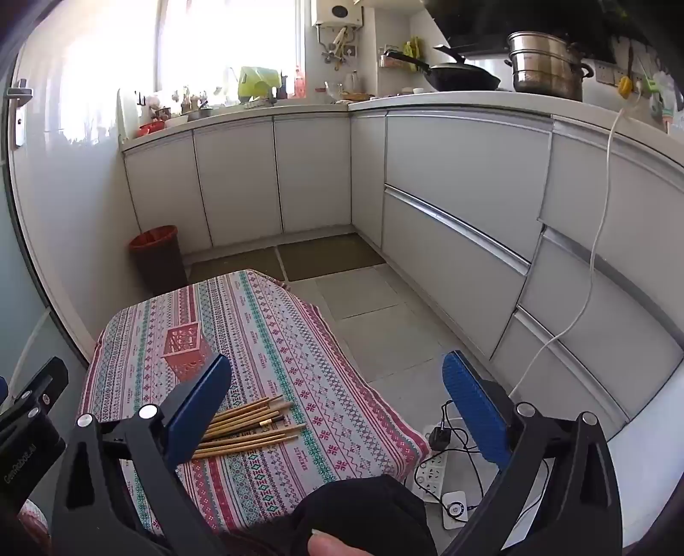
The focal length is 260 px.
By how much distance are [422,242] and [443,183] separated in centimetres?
24.6

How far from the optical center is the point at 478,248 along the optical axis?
0.639 metres

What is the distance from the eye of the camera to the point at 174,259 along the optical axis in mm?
1073

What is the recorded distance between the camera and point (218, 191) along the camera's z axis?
3.898 ft

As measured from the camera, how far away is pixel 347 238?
1.546 meters

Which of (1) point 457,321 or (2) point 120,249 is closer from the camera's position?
(1) point 457,321

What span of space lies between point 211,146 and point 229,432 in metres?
1.228

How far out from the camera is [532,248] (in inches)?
18.22

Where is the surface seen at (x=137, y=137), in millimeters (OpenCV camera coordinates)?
(-1036, -748, 907)

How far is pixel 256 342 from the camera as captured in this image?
1.729 feet

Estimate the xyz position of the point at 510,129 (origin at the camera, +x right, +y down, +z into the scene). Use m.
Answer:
(0.384, -0.341, 0.418)

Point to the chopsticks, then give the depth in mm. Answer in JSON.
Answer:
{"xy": [252, 421], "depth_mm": 368}

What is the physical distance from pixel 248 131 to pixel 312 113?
33.5cm

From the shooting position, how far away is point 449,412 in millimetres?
622

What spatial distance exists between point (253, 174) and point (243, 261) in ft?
1.546

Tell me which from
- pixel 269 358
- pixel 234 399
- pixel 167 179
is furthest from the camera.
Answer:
pixel 167 179

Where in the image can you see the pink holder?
(184,347)

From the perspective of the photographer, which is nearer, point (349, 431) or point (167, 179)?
point (349, 431)

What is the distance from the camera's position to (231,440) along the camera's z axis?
1.108 feet
